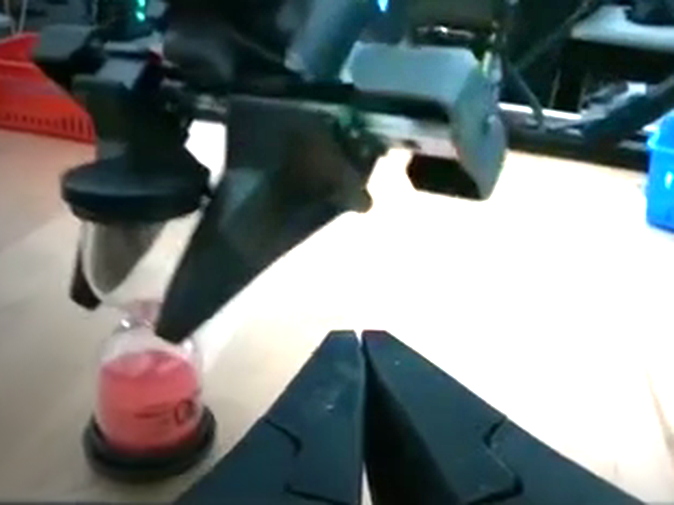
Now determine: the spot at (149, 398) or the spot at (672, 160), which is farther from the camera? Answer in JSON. {"answer": "spot at (672, 160)"}
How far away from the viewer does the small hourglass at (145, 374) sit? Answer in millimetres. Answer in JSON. {"answer_mm": 232}
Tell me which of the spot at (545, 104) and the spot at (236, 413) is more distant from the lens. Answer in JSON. {"answer": "spot at (545, 104)"}
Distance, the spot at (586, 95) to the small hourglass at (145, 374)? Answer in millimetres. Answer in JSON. {"answer_mm": 842}
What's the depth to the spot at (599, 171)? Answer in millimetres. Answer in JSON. {"answer_mm": 611}
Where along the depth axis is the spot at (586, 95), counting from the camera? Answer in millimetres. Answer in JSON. {"answer_mm": 936}
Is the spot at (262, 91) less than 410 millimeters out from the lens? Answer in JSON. {"answer": true}
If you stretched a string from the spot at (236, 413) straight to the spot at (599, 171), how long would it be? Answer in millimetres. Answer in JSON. {"answer_mm": 445}
